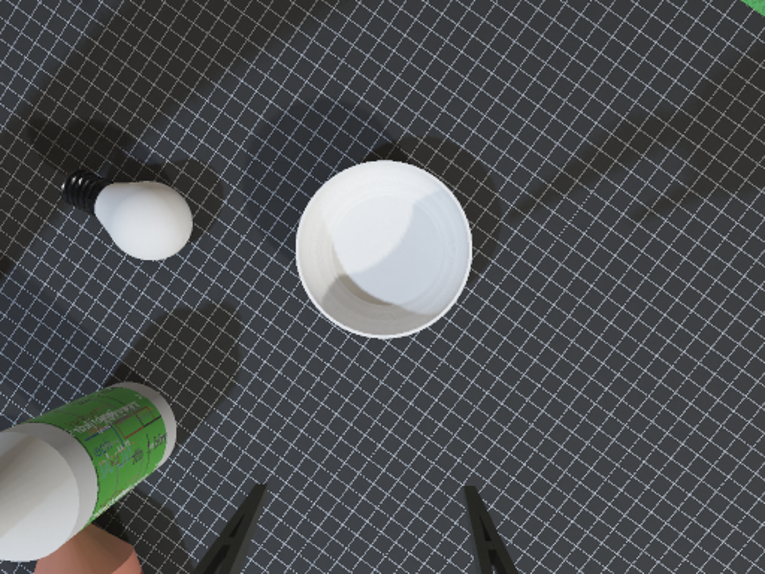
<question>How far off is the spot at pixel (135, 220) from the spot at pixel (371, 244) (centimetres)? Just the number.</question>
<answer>15</answer>
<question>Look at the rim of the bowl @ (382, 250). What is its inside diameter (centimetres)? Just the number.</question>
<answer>11</answer>
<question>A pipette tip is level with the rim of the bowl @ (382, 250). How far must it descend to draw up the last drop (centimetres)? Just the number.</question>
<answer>3</answer>
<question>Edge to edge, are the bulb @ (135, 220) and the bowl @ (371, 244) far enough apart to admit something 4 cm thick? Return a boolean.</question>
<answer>True</answer>
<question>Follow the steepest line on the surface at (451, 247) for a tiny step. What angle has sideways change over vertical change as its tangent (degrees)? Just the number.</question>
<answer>40</answer>
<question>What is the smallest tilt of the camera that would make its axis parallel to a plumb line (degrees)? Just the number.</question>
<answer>5</answer>
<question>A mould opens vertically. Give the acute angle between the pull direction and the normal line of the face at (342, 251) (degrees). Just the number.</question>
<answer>0</answer>
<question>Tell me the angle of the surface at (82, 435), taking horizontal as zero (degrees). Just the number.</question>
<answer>90</answer>
